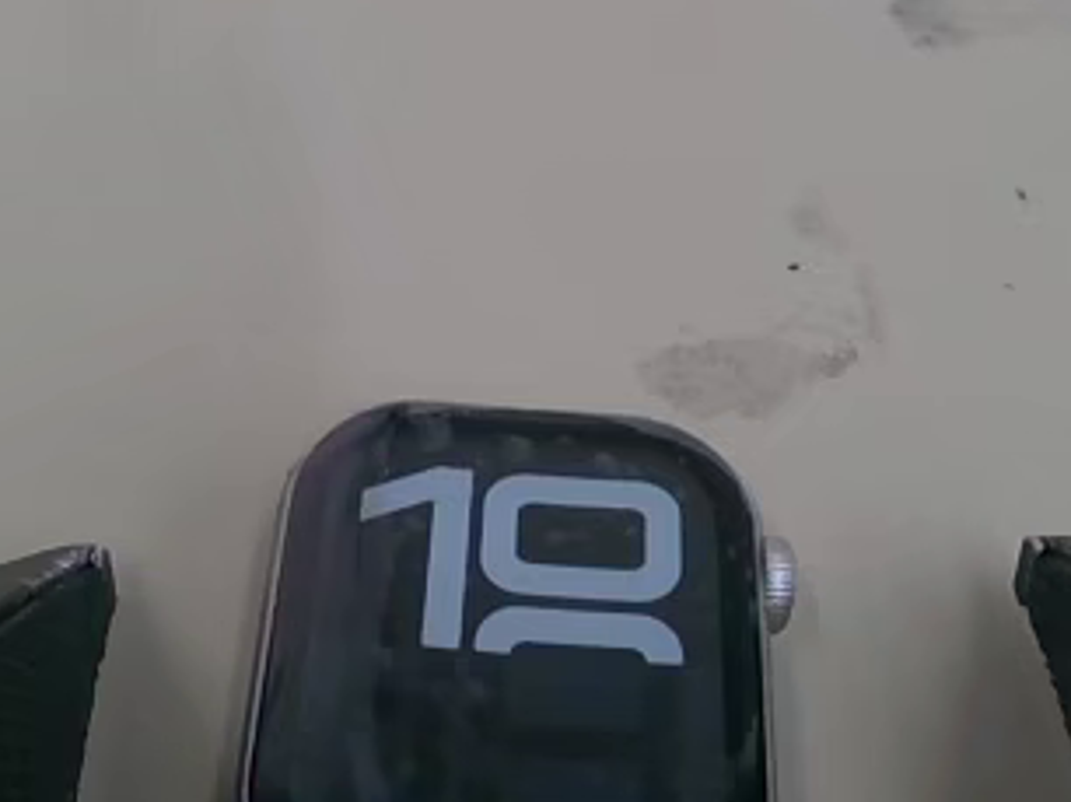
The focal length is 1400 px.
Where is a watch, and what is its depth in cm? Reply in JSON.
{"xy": [509, 758], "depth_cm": 9.3}
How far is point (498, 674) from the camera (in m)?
0.10
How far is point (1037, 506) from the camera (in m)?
0.11
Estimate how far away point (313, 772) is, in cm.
9.4
